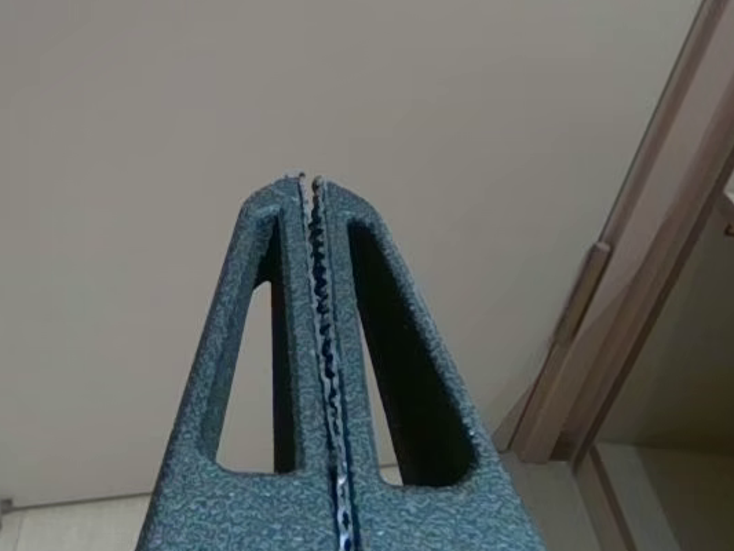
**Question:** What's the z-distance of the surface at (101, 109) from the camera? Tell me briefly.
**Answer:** Relative to the camera, the surface at (101, 109) sits at a depth of 624 millimeters.

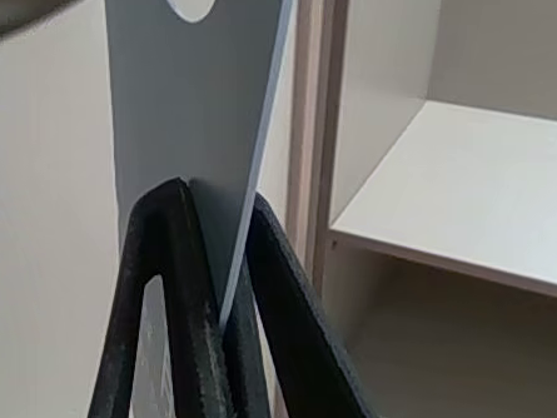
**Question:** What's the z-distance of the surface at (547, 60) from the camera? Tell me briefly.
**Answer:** Relative to the camera, the surface at (547, 60) sits at a depth of 1222 millimeters.

